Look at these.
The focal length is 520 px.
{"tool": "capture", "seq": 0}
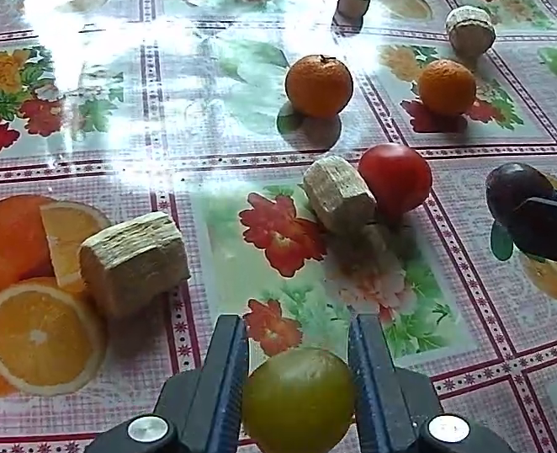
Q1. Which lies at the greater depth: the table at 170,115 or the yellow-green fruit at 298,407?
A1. the table

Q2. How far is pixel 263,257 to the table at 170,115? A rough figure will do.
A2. 94 mm

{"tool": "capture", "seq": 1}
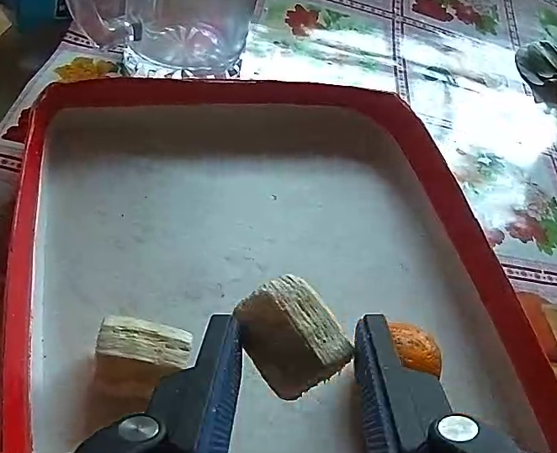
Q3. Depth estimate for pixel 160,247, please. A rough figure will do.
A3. 229 mm

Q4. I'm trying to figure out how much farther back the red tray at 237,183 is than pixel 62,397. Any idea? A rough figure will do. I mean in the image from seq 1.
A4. 87 mm

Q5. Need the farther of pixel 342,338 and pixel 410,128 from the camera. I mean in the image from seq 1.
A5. pixel 410,128

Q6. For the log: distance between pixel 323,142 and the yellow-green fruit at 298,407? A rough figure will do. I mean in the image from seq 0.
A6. 172 mm

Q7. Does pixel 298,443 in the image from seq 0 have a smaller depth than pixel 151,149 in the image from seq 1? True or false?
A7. true

